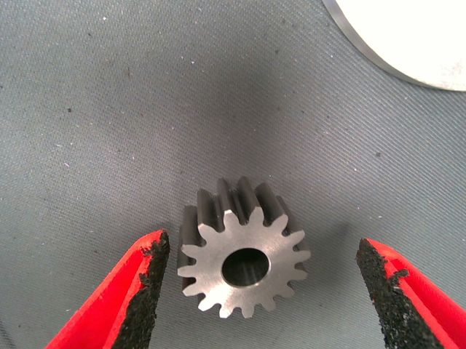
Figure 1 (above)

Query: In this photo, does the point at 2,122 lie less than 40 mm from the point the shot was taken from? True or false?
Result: false
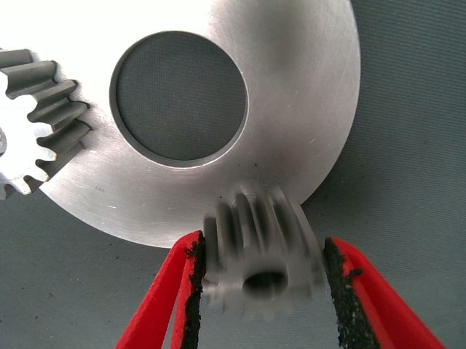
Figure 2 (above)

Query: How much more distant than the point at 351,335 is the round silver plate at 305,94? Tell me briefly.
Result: 35 mm.
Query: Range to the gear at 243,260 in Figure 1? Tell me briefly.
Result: Depth: 91 mm.
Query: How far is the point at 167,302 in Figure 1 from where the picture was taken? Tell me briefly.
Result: Roughly 125 mm from the viewpoint.
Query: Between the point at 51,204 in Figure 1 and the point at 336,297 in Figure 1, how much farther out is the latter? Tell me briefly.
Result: 40 mm, approximately.
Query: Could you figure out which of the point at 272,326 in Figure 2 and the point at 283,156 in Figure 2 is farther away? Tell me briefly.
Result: It would be the point at 272,326 in Figure 2.
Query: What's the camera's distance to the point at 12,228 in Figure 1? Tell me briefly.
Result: Around 101 mm.
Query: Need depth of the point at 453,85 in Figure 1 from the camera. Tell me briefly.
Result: Its depth is about 100 mm.
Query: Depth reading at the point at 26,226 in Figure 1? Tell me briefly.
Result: The depth is 101 mm.
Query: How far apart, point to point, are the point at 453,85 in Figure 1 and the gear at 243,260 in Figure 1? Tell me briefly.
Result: They're about 97 mm apart.
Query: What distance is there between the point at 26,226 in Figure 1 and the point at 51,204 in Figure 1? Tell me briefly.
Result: It's about 13 mm.
